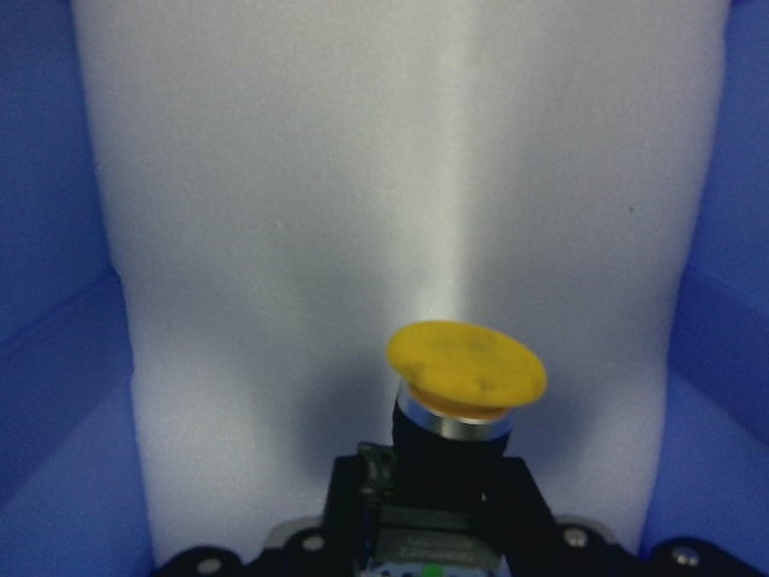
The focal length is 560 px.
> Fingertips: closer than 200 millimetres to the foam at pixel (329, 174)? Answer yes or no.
yes
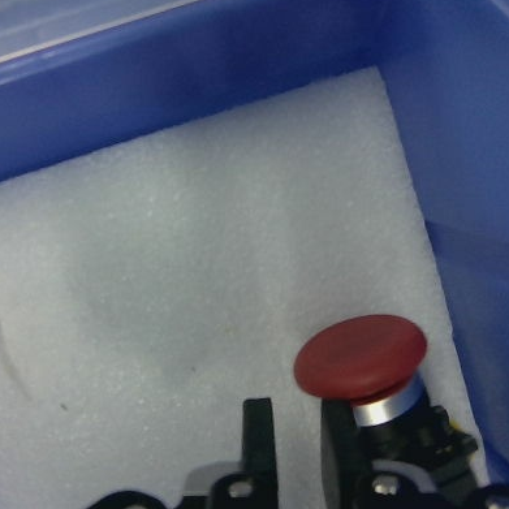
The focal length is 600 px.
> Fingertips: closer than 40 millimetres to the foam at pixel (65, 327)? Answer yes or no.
no
